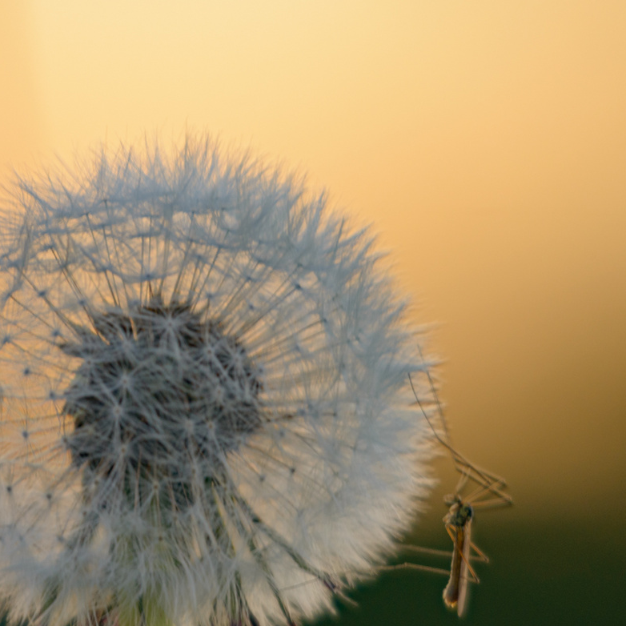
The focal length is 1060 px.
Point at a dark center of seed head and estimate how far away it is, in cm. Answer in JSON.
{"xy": [160, 392], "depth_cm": 8.0}
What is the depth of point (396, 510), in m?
0.084
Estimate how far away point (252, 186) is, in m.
0.086
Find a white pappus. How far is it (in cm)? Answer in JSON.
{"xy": [170, 403], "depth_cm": 7.9}
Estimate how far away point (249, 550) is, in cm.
8.2
